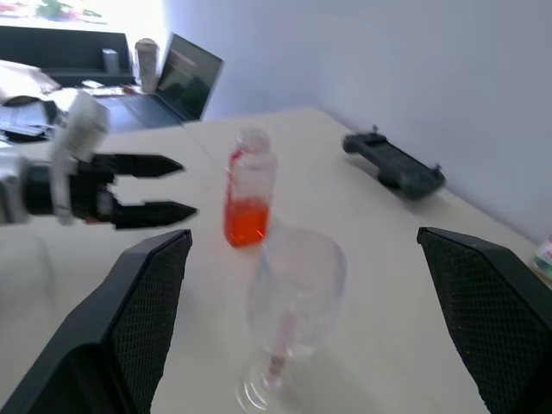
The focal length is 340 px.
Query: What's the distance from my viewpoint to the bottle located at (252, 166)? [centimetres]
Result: approx. 39.2 centimetres
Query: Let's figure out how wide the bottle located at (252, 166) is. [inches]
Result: approx. 2.2 inches
